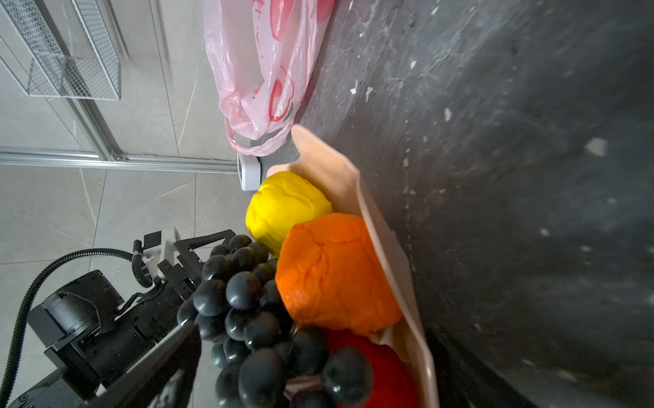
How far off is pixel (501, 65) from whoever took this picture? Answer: 4.2 inches, roughly.
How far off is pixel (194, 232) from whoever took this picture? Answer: 29.3 inches, roughly.
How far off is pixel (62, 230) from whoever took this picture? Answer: 24.7 inches, roughly.
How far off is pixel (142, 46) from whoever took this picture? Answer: 19.1 inches, roughly.
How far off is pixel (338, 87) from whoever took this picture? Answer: 9.5 inches, roughly.
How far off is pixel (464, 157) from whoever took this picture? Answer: 4.8 inches, roughly.
